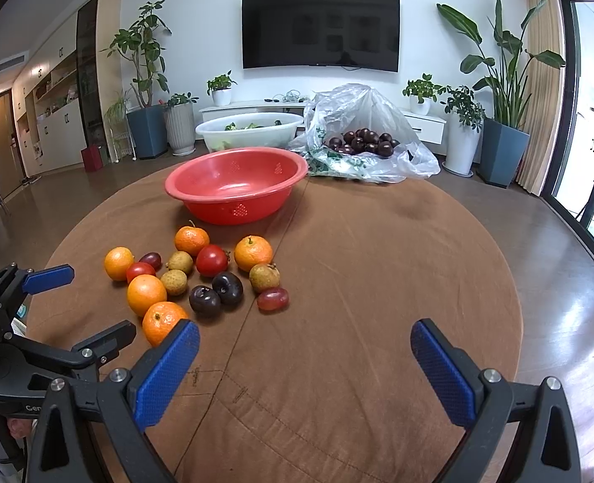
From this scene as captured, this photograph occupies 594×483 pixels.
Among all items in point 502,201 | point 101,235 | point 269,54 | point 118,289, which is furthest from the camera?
point 269,54

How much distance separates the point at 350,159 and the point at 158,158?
2525 millimetres

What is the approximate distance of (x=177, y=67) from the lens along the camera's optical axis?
6.297ft

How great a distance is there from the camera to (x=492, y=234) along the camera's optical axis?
1149 millimetres

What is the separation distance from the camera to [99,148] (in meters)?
2.27

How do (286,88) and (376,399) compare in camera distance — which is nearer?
(376,399)

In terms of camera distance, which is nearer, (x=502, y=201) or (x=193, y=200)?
(x=193, y=200)

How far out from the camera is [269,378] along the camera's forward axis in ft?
0.53

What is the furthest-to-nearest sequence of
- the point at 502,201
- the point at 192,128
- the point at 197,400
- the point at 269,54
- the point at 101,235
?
the point at 192,128 > the point at 269,54 > the point at 502,201 > the point at 101,235 > the point at 197,400

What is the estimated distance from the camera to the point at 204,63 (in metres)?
1.90

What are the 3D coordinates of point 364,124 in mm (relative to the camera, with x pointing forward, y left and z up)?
(500, -143, 253)

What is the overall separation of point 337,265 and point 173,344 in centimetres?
19.6

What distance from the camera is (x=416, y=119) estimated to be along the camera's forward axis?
167.0 cm

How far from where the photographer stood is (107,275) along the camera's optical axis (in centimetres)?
24.6

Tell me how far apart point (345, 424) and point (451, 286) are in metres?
0.18

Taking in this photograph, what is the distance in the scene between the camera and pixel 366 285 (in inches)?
9.26

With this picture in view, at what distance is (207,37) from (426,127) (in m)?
2.12

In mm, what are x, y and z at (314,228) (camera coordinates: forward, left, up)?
(314, -21, 16)

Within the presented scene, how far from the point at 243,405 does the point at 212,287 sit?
4.07 inches

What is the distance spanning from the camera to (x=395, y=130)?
458 mm

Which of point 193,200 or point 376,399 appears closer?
point 376,399

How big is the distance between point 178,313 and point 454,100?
7.414 ft

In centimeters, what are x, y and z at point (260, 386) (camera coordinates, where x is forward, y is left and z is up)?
(15.6, 2.6, -10.0)
